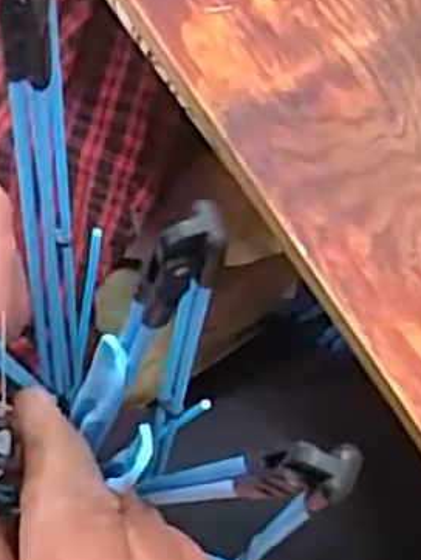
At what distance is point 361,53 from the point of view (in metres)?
0.366

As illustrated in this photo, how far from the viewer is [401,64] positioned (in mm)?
364

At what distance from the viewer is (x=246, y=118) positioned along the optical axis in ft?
1.161

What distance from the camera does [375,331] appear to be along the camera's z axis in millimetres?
321

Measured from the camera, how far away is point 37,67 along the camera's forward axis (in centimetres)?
16.8

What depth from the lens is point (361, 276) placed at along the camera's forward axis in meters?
0.328

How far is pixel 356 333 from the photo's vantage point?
1.056 ft

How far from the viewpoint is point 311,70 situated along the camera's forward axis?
0.362 m
